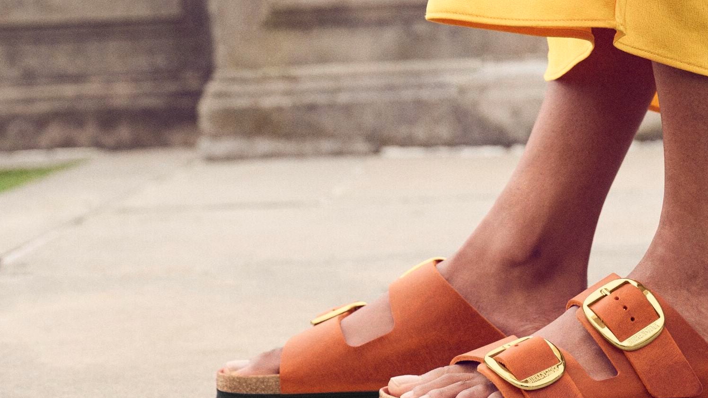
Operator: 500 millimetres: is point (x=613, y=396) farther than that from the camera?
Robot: yes
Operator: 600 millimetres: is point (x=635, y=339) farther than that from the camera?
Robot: yes
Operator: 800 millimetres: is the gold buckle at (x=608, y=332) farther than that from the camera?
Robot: yes
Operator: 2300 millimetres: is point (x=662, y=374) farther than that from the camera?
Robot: no
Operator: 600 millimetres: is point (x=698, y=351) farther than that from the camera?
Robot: yes
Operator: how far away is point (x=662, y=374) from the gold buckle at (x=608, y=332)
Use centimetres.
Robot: ~4.1 centimetres
